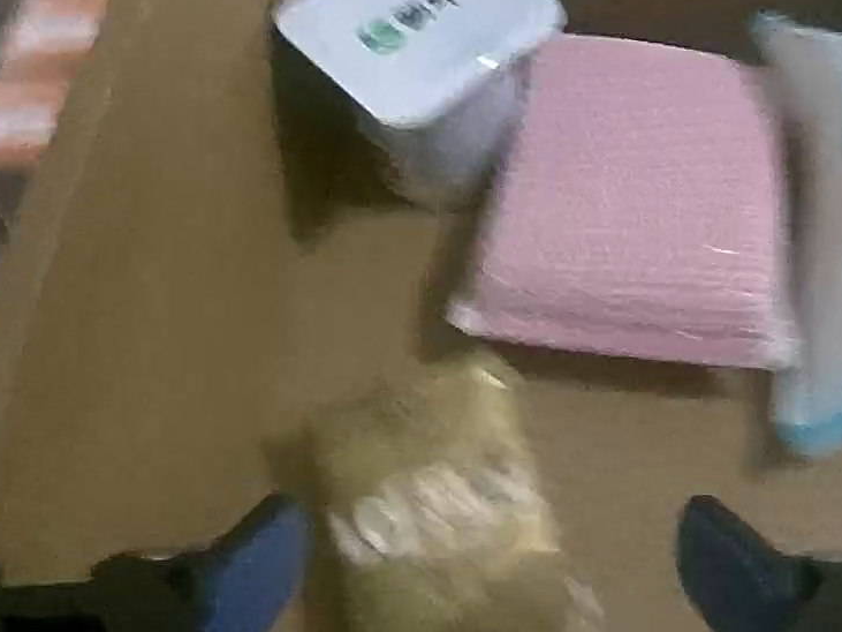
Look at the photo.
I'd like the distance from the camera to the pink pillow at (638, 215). around 22.8cm
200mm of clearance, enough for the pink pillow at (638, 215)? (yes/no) yes
